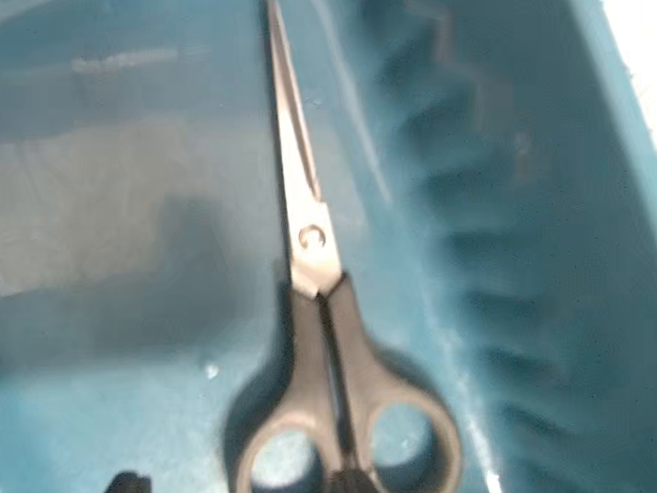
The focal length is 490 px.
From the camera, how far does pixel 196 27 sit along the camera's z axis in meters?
0.128

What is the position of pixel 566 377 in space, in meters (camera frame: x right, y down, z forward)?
(0.052, 0.027, 0.126)

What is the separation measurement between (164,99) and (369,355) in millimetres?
86

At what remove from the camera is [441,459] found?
0.150 metres

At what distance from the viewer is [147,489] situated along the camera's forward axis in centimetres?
11.7

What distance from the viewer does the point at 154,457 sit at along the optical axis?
0.129m

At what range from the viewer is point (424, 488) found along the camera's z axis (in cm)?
14.9

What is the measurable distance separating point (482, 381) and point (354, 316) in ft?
0.131

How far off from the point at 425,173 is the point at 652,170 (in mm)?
53

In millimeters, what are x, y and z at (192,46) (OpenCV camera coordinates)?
(-38, -52, 128)

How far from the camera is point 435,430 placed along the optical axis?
149 millimetres

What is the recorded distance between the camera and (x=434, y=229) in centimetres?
14.1

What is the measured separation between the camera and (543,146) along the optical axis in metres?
0.104

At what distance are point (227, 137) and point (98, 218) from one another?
4.1 cm

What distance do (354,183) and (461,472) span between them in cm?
8.2

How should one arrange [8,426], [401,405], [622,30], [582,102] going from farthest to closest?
[622,30]
[401,405]
[8,426]
[582,102]

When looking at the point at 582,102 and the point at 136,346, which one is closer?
the point at 582,102

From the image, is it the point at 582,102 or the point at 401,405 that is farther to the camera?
the point at 401,405

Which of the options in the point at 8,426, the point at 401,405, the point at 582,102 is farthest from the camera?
the point at 401,405

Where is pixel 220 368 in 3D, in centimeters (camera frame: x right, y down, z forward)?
(-3.0, 3.1, 13.4)

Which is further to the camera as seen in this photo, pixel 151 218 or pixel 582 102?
pixel 151 218

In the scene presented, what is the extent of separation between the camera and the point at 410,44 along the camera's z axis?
122 millimetres
